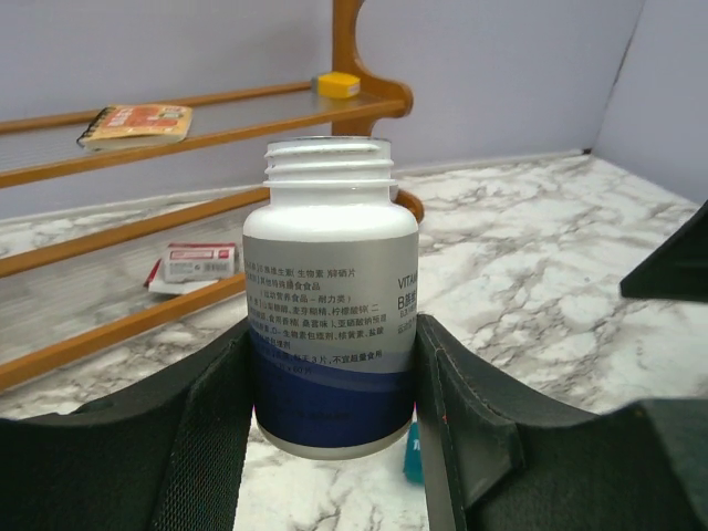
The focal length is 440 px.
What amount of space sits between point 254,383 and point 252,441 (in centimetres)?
22.3

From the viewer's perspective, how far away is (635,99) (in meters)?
0.811

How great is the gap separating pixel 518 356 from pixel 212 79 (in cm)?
49.6

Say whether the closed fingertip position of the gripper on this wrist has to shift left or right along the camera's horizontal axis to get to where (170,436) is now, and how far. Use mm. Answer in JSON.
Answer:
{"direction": "left", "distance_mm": 25}

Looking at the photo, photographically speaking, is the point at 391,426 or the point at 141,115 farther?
the point at 141,115

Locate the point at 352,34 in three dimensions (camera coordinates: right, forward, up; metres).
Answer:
(-0.007, 0.549, 0.301)

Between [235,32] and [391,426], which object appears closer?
[391,426]

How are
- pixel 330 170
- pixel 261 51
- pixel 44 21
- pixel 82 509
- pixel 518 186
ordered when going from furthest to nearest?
1. pixel 518 186
2. pixel 261 51
3. pixel 44 21
4. pixel 330 170
5. pixel 82 509

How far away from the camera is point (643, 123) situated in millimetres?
805

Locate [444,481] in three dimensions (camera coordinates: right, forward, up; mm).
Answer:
(20, 99, -48)

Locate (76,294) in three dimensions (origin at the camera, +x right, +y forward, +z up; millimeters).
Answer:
(-290, 442, -24)

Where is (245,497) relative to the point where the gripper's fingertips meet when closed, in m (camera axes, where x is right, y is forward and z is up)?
(-0.068, 0.138, -0.132)

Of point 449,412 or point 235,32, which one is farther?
point 235,32

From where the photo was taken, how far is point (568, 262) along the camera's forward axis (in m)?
0.538

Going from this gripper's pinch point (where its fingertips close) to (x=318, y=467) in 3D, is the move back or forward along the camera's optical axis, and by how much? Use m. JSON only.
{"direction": "forward", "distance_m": 0.157}

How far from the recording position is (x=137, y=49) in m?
0.510

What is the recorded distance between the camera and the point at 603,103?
0.859 metres

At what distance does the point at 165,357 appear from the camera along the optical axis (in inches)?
15.02

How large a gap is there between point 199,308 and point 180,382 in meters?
0.350

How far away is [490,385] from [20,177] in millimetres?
364

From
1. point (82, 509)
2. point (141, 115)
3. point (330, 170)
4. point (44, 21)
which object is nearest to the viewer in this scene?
point (82, 509)

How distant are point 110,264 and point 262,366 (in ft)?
1.476

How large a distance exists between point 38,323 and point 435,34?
2.082 feet

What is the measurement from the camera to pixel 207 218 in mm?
564

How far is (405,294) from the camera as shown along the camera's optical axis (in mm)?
114

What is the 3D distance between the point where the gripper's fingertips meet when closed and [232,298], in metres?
0.327

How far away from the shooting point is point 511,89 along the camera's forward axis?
760 millimetres
